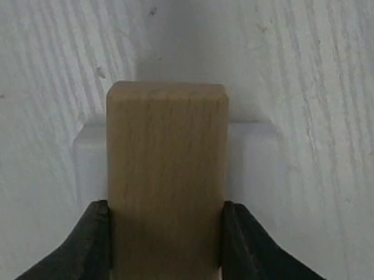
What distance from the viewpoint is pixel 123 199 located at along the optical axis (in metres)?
0.133

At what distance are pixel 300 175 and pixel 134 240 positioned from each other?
0.058 metres

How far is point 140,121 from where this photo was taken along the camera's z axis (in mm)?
128

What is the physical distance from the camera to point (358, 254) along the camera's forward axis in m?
0.174

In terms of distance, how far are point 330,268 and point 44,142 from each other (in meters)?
0.099

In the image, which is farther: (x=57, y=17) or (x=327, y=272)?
(x=327, y=272)

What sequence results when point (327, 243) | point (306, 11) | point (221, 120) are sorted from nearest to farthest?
point (221, 120) < point (306, 11) < point (327, 243)

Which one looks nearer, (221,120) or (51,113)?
(221,120)

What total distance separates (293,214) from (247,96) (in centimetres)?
4.1

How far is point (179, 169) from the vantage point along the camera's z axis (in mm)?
131

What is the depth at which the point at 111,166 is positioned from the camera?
13.1 cm

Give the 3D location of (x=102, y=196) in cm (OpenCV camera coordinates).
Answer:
(-2.5, 1.7, 16.2)

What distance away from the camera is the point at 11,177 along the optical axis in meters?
0.168

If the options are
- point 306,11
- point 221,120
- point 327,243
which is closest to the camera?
point 221,120

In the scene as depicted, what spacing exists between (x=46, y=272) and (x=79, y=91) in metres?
0.076

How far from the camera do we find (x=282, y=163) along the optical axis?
165 millimetres

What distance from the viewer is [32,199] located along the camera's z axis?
171mm

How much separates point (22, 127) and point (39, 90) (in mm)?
13

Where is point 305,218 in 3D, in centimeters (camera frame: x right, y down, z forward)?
(3.7, 2.5, 17.0)

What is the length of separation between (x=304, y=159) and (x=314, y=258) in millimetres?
34

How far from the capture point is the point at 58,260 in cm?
10.0

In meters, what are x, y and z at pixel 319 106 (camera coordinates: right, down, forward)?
(0.039, -0.010, 0.159)

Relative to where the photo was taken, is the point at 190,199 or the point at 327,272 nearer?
the point at 190,199
